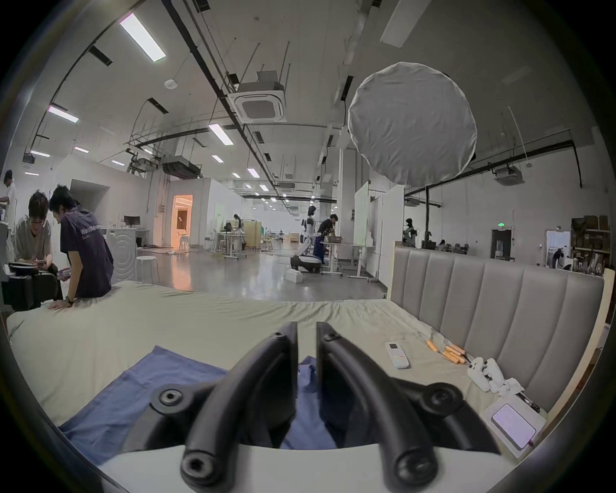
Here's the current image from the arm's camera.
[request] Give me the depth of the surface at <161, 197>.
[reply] 229.8 in
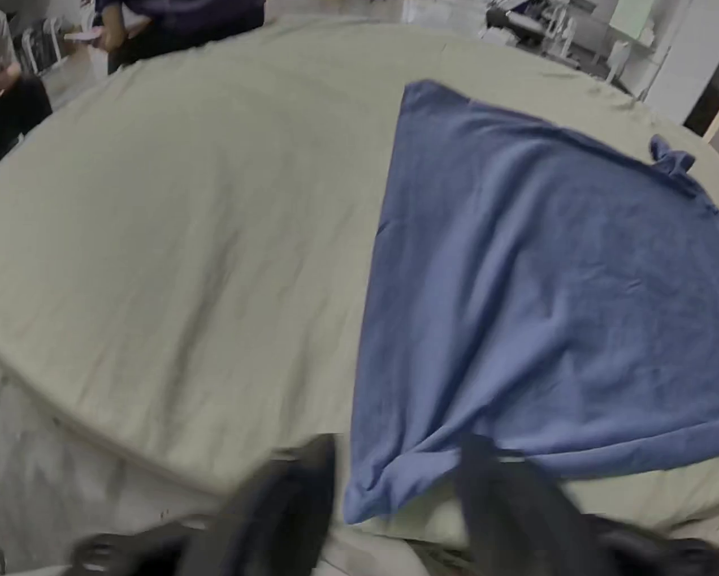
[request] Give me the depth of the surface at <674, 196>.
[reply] 13.8 in
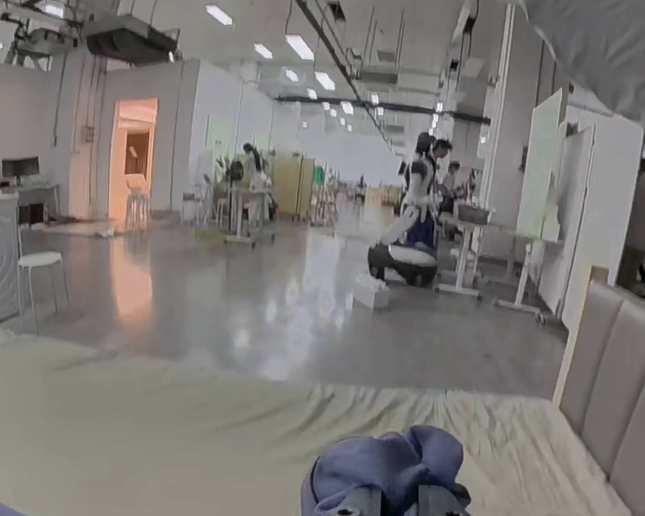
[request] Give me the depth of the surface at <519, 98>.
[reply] 203.0 in
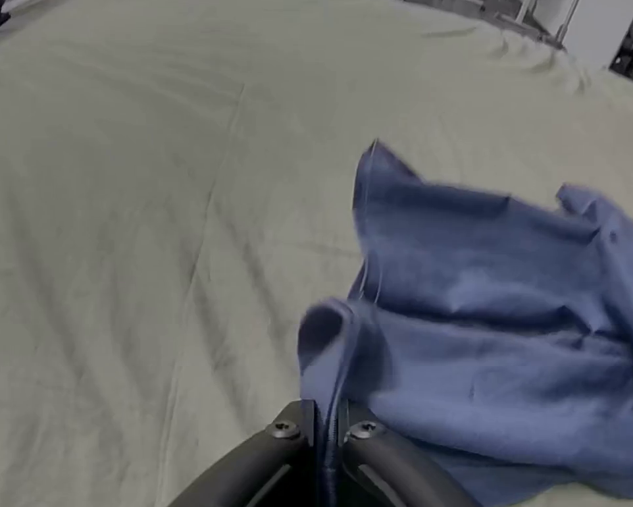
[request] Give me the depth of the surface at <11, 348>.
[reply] 6.8 in
